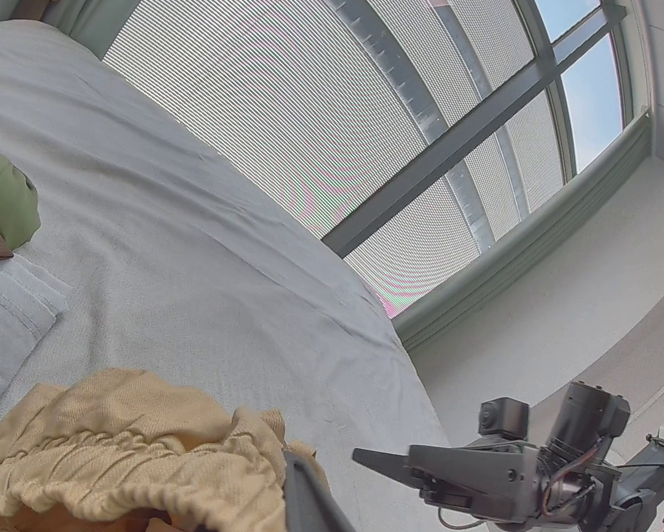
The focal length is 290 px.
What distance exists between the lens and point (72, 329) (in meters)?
0.190

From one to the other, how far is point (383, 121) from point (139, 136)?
1093mm

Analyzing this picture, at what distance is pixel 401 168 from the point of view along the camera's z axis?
1.519 meters

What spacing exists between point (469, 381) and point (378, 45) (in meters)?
1.953

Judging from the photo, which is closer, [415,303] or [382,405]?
[382,405]

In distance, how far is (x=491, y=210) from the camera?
5.715 ft

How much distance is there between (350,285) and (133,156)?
3.215 feet

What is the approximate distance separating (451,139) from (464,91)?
25.7cm

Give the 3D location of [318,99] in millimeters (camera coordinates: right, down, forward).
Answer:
(-33, -701, 1176)

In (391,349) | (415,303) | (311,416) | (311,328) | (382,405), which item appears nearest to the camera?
(311,416)

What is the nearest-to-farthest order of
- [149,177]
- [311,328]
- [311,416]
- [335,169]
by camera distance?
[311,416] → [149,177] → [311,328] → [335,169]

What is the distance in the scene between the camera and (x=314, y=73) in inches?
43.49

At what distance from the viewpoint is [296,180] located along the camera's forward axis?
1362mm

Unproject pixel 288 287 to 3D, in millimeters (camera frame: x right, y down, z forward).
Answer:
(-98, 48, 665)

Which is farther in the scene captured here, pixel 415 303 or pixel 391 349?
pixel 415 303

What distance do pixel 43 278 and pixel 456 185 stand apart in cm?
172.1

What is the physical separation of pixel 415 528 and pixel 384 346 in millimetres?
686

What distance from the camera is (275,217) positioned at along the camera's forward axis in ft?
3.354

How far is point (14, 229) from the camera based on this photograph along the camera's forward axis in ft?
0.544

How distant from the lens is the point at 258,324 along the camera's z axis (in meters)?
0.454

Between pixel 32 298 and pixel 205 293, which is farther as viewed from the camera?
pixel 205 293

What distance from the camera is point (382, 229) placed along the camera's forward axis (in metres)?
1.580

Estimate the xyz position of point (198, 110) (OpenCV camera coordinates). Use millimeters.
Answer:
(-493, -626, 1017)
